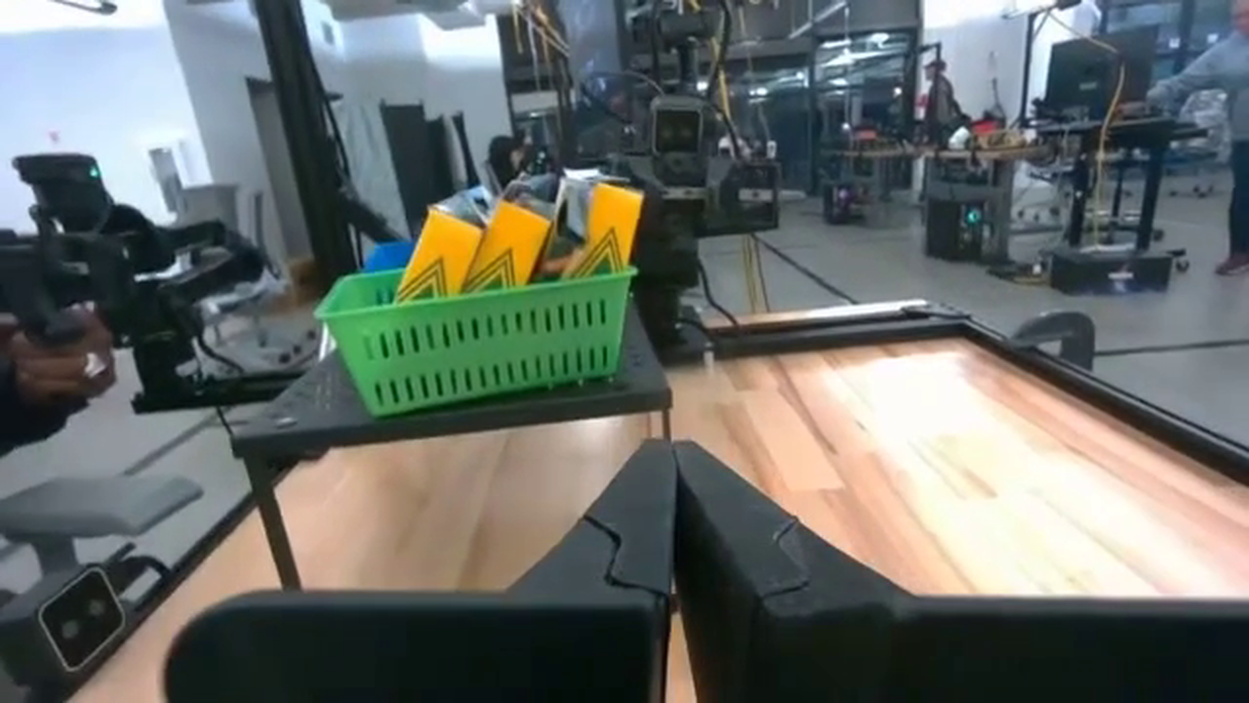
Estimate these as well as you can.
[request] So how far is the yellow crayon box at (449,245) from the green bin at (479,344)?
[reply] Roughly 1.9 inches.
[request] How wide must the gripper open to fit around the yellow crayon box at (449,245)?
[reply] Maybe 1.0 inches.
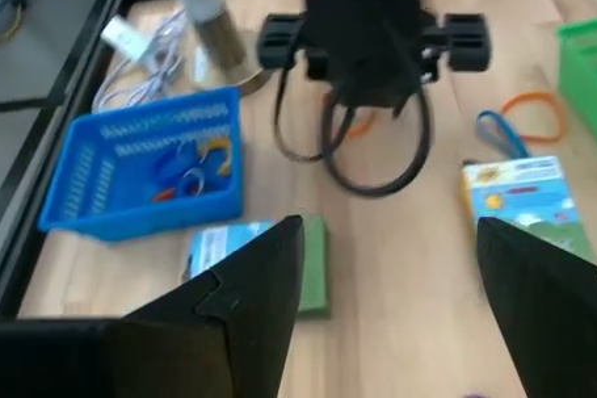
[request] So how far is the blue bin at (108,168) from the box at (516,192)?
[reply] Roughly 14.3 inches.
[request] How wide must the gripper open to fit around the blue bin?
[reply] Maybe 6.1 inches.
